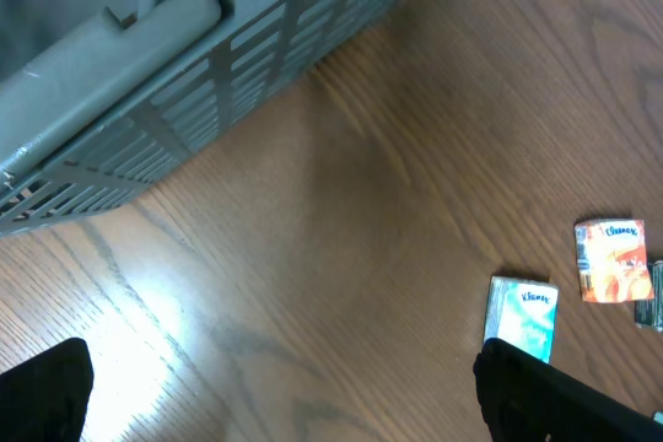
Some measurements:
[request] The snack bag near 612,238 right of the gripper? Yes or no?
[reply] Yes.
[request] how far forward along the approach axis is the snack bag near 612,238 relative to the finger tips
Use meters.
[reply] 0.242 m.
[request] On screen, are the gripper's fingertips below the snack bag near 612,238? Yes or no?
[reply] Yes.
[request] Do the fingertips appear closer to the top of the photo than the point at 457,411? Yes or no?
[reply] Yes.
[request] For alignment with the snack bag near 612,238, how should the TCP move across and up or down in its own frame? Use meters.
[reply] 0.298 m right and 0.097 m down.
